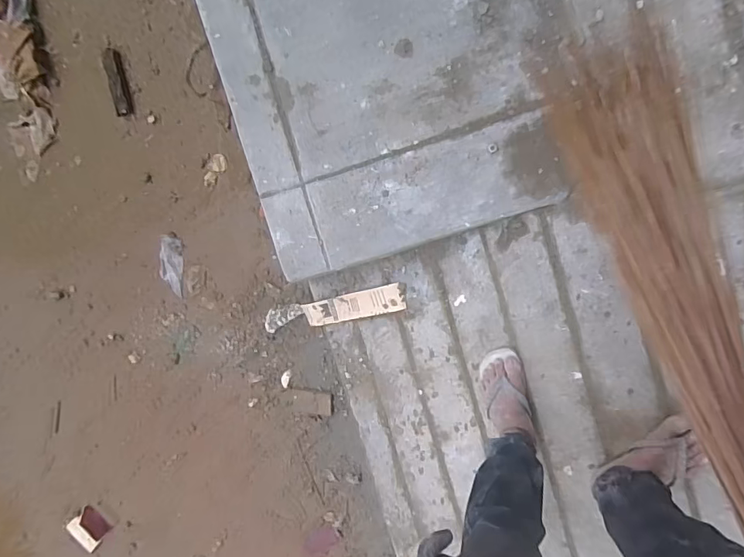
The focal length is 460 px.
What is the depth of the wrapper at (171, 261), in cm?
137.1
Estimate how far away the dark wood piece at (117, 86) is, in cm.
131.6
